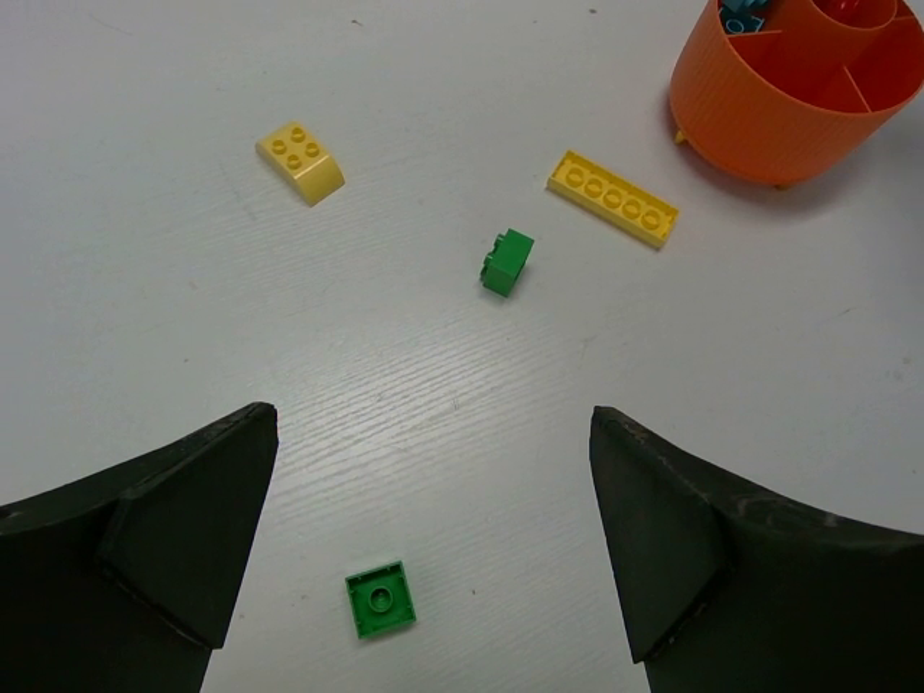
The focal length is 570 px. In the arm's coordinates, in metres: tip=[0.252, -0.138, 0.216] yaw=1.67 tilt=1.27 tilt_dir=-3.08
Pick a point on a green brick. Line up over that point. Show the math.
Green brick: pixel (501, 267)
Spot straight below the gripper: (403, 507)
Gap right in the picture ≈ 0.056 m
Gap up in the picture ≈ 0.146 m
Picture right, in the arm's axes = (cos(yaw), sin(yaw)) = (cos(1.67), sin(1.67)) = (-0.099, 0.995)
Picture up, in the arm's axes = (-sin(yaw), cos(yaw)) = (-0.995, -0.099)
Move = gap right · picture right + gap up · picture up = 0.056 · (-0.099, 0.995) + 0.146 · (-0.995, -0.099) = (-0.151, 0.041) m
New position = tip + move = (0.252, -0.138) + (-0.151, 0.041) = (0.101, -0.097) m
Length of the move = √((-0.151)² + 0.041²) = 0.156 m
Already lined up (within 0.02 m)? 0.156 ≥ 0.02, so no
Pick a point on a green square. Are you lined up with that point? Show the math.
Green square: pixel (380, 592)
Spot straight below the gripper: (403, 507)
Gap right in the picture ≈ -0.012 m
Gap up in the picture ≈ -0.048 m
Picture right, in the arm's axes = (cos(yaw), sin(yaw)) = (cos(1.67), sin(1.67)) = (-0.099, 0.995)
Picture up, in the arm's axes = (-sin(yaw), cos(yaw)) = (-0.995, -0.099)
Move = gap right · picture right + gap up · picture up = -0.012 · (-0.099, 0.995) + (-0.048) · (-0.995, -0.099) = (0.049, -0.007) m
New position = tip + move = (0.252, -0.138) + (0.049, -0.007) = (0.301, -0.145) m
Length of the move = √(0.049² + (-0.007)²) = 0.049 m
Lined up (within 0.02 m)? 0.049 ≥ 0.02, so no
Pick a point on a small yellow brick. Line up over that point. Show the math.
Small yellow brick: pixel (290, 150)
Spot straight below the gripper: (403, 507)
Gap right in the picture ≈ -0.089 m
Gap up in the picture ≈ 0.236 m
Picture right, in the arm's axes = (cos(yaw), sin(yaw)) = (cos(1.67), sin(1.67)) = (-0.099, 0.995)
Picture up, in the arm's axes = (-sin(yaw), cos(yaw)) = (-0.995, -0.099)
Move = gap right · picture right + gap up · picture up = -0.089 · (-0.099, 0.995) + 0.236 · (-0.995, -0.099) = (-0.226, -0.112) m
New position = tip + move = (0.252, -0.138) + (-0.226, -0.112) = (0.026, -0.250) m
Length of the move = √((-0.226)² + (-0.112)²) = 0.252 m
Already lined up (within 0.02 m)? 0.252 ≥ 0.02, so no
